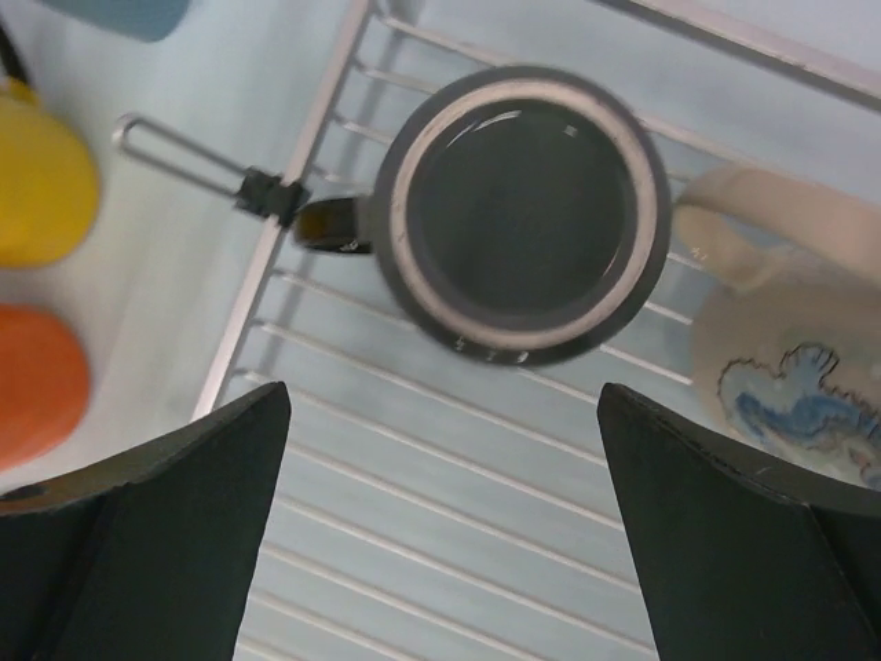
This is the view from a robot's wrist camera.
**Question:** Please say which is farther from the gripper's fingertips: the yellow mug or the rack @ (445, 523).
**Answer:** the yellow mug

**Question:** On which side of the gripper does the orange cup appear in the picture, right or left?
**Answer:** left

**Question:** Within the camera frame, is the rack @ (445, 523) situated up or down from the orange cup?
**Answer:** down

